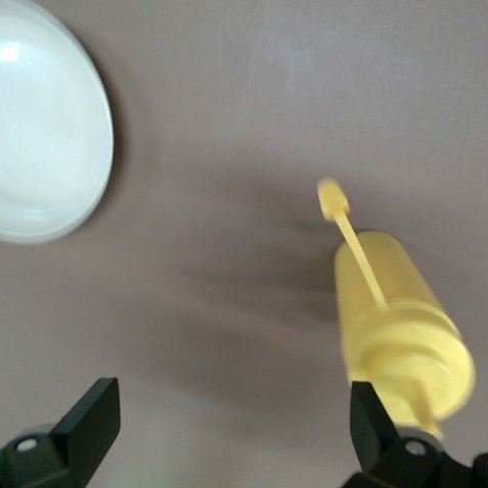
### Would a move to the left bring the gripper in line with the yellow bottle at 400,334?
No

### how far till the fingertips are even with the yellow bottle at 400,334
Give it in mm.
~22mm

